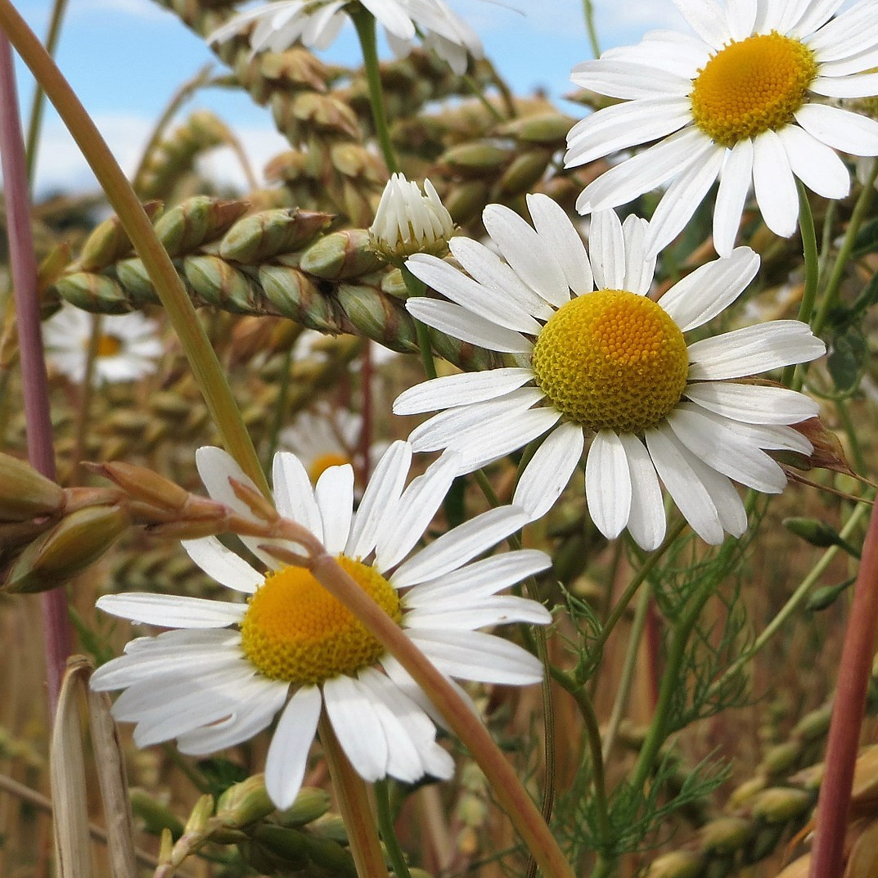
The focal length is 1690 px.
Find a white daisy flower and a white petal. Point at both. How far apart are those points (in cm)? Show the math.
White daisy flower: at (321, 633), depth ≈ 12.3 cm
White petal: at (172, 610), depth ≈ 12.9 cm
Offset in the image plane ≈ 1.2 cm
Depth offset = 12.9 - 12.3 = 0.6 cm
Distance = √(offset in the image plane² + depth offset²) = √(1.2² + 0.6²) = 1.3 cm
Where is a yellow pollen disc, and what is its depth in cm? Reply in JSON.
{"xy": [312, 626], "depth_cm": 12.3}
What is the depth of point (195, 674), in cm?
12.2
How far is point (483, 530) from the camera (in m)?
0.12
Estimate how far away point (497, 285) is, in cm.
14.6
